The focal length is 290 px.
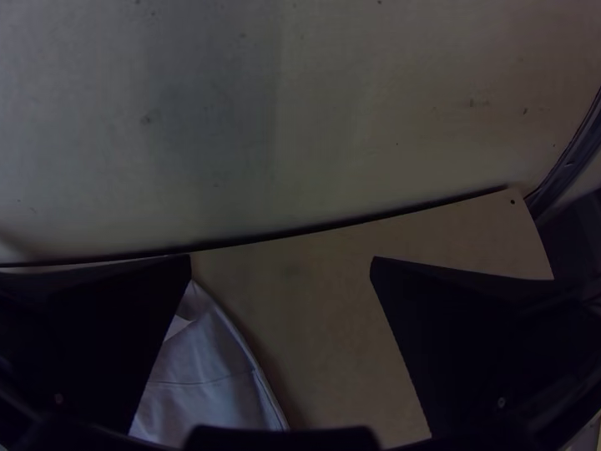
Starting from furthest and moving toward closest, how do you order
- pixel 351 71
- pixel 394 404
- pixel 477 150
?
pixel 477 150, pixel 394 404, pixel 351 71

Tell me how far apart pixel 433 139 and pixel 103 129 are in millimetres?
279

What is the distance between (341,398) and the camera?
0.241 meters

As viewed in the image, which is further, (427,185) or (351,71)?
(427,185)

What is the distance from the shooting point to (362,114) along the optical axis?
19.9 centimetres

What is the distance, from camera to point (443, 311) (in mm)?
67

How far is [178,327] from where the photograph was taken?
29.0cm

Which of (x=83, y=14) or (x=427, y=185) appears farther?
(x=427, y=185)

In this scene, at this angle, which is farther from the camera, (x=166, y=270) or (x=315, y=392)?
(x=315, y=392)

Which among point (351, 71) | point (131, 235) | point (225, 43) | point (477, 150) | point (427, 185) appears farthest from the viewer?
point (131, 235)

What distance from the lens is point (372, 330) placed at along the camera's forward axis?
26.7 cm

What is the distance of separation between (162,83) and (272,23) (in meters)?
0.080

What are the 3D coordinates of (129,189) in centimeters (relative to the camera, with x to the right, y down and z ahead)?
(-16.5, -3.2, 24.2)

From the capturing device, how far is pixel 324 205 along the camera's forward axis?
305 mm

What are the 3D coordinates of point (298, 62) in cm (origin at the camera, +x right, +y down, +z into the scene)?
(0.0, -9.9, 15.4)

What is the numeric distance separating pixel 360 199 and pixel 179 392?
29.1 cm

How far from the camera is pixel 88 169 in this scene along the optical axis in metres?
0.207

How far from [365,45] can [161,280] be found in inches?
6.51

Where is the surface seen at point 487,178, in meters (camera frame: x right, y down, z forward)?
(0.235, -0.051, 0.300)

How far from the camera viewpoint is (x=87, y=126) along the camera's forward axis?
0.166 metres

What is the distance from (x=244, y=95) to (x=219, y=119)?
28 millimetres

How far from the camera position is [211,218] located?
0.304 m

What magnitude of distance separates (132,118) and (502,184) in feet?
1.392
